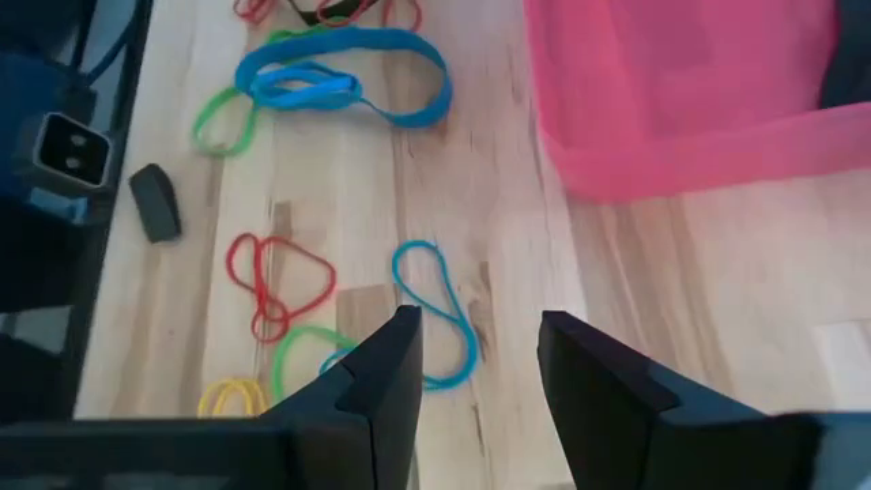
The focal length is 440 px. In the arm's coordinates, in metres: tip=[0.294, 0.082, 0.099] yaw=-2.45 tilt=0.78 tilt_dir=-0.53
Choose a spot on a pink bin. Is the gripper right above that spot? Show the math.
Pink bin: pixel (678, 80)
Going straight down, the gripper lands at: (539, 364)
Gap right in the image ≈ 0.083 m
Gap up in the image ≈ 0.141 m
Image right, in the arm's axes = (cos(yaw), sin(yaw)) = (cos(-2.45), sin(-2.45)) = (-0.770, -0.638)
Image up, in the arm's axes = (-sin(yaw), cos(yaw)) = (0.638, -0.770)
Move = gap right × image right + gap up × image up = 0.083 × (-0.770, -0.638) + 0.141 × (0.638, -0.770) = (0.026, -0.162) m
Goal = tip + move = (0.294, 0.082) + (0.026, -0.162) = (0.320, -0.080) m
Distance to move = √(0.026² + (-0.162)²) = 0.164 m
Lined up (within 0.02 m)? 0.164 ≥ 0.02, so no
